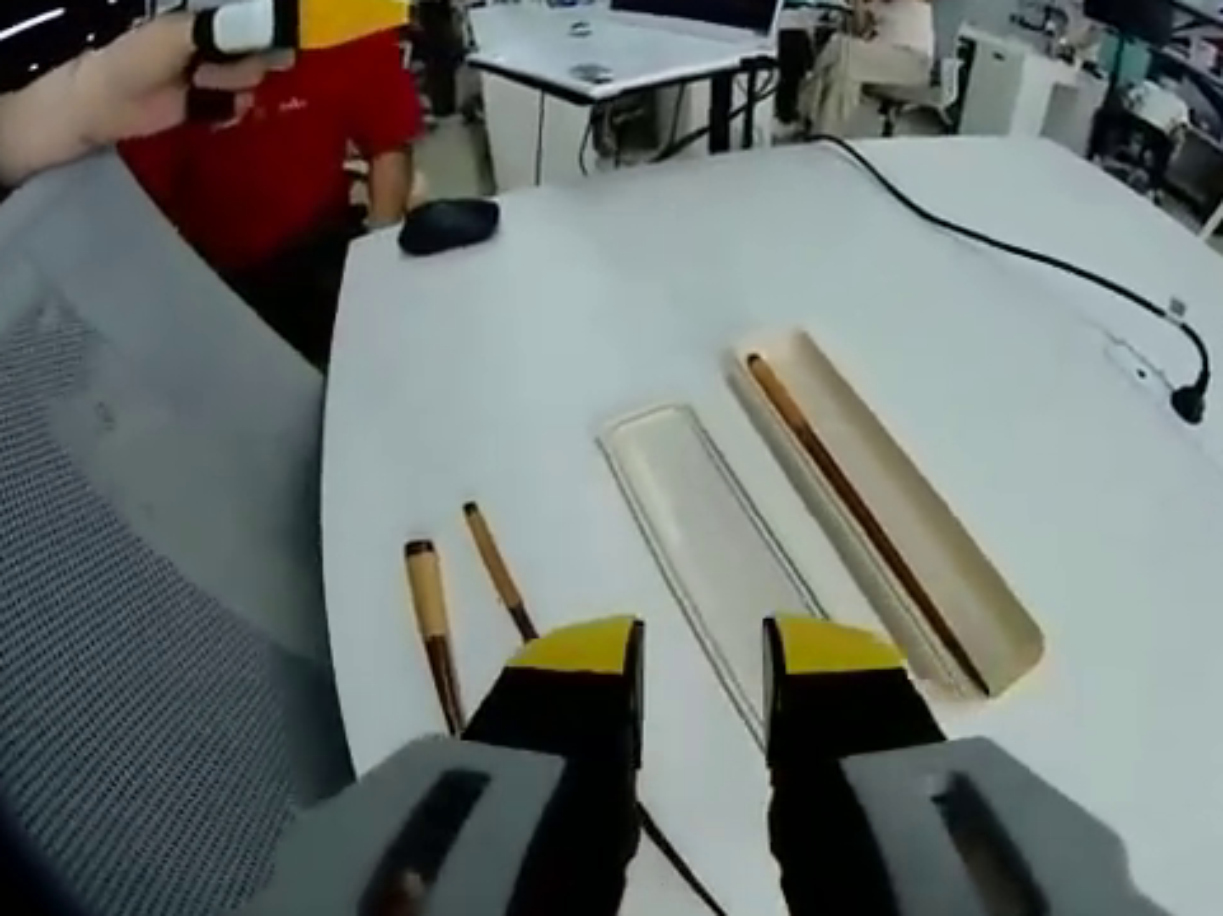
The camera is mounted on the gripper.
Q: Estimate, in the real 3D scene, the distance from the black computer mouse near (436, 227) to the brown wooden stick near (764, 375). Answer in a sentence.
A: They're about 32.3 cm apart.
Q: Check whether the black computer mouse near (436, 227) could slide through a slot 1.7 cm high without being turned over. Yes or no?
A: No.
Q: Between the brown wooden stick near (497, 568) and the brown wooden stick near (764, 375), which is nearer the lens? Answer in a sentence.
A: The brown wooden stick near (497, 568) is closest.
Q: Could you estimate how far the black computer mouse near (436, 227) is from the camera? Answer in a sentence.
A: It's about 43.2 cm away.
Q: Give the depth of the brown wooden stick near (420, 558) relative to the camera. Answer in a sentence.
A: Its depth is about 23.1 cm.
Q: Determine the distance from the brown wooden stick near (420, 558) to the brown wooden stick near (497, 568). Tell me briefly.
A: About 4.0 cm, straight-line.
